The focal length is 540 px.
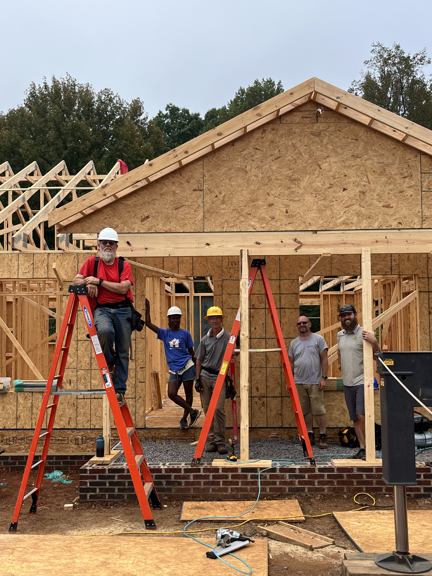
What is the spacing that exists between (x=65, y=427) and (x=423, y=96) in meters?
28.4

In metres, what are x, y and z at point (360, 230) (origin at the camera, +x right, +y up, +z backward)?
(1.88, 0.75, -6.98)

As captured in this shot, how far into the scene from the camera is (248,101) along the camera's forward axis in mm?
36844

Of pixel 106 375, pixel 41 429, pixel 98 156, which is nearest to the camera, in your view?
pixel 106 375

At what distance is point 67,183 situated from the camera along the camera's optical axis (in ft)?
41.6

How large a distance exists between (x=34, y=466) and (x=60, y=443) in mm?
3078

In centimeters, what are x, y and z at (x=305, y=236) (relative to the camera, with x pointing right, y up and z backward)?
(116, 67, -698)

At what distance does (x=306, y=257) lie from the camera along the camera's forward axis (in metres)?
8.62

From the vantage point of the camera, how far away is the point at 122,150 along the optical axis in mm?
27969

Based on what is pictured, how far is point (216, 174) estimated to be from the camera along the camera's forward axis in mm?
7059

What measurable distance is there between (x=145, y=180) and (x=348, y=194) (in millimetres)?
2655

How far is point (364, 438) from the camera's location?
7.02 metres

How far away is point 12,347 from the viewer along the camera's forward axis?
45.6 ft

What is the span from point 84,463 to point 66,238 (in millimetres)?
4141

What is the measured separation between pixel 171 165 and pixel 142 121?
84.5 ft

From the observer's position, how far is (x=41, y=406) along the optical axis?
22.3 feet

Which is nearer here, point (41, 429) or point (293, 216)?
point (293, 216)

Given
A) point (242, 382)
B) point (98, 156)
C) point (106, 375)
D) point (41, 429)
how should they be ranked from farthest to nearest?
point (98, 156), point (41, 429), point (242, 382), point (106, 375)

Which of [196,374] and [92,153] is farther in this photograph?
[92,153]

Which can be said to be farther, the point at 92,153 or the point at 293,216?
the point at 92,153

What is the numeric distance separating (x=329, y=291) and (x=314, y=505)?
15.1 m

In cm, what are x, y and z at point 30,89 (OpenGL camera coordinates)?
(-1024, 1096, -2967)

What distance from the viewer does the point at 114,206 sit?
715 centimetres
